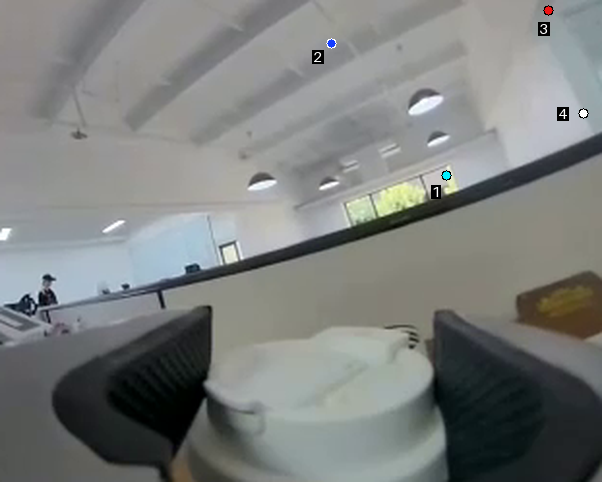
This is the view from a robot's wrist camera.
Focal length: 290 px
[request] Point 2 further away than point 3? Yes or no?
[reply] Yes
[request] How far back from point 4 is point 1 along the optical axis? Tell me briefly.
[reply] The front-to-back separation from point 4 back to point 1 is 3.30 metres.
